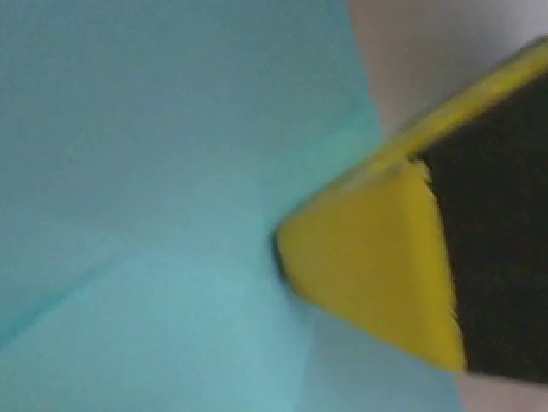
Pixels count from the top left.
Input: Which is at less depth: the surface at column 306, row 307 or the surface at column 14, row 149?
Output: surface at column 14, row 149
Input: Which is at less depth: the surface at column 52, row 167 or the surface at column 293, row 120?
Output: surface at column 52, row 167
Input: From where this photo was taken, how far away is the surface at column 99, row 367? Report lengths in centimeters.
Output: 11.2
